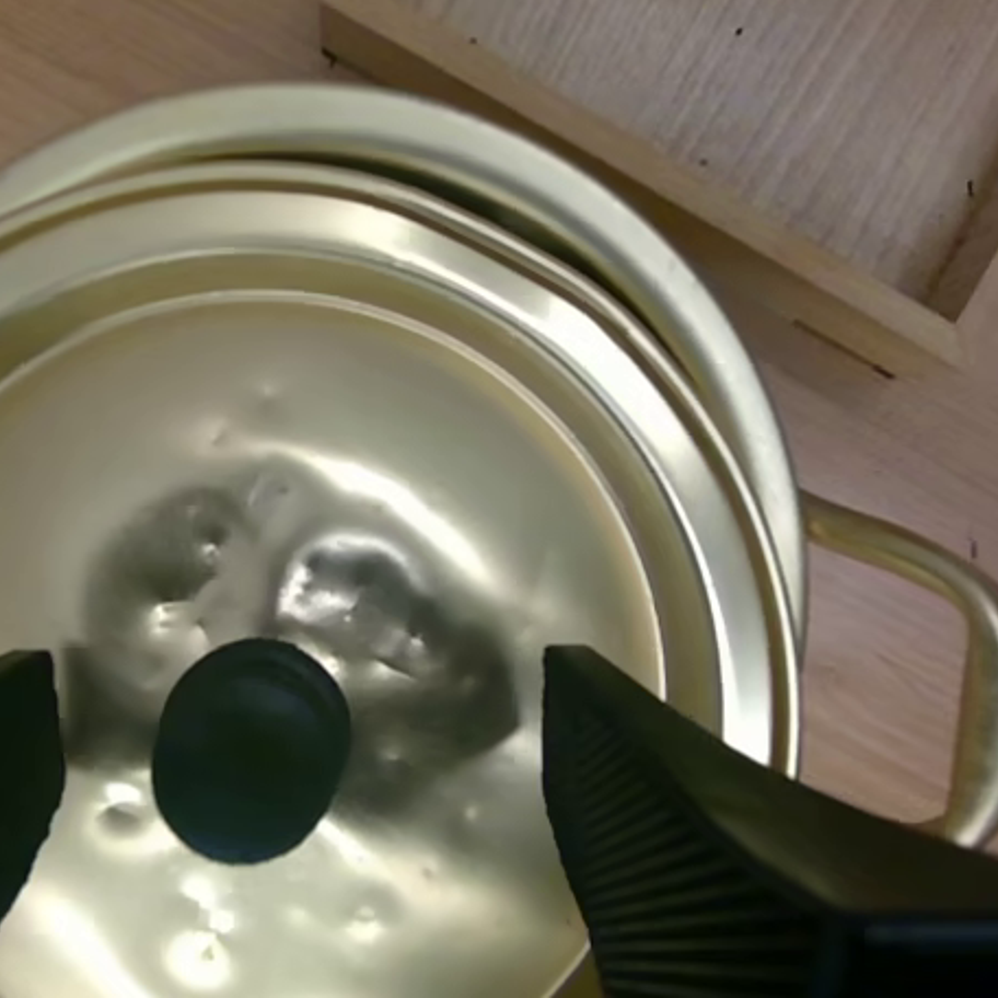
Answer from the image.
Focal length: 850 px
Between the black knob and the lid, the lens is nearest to the black knob.
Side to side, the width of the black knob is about 2.7 cm.
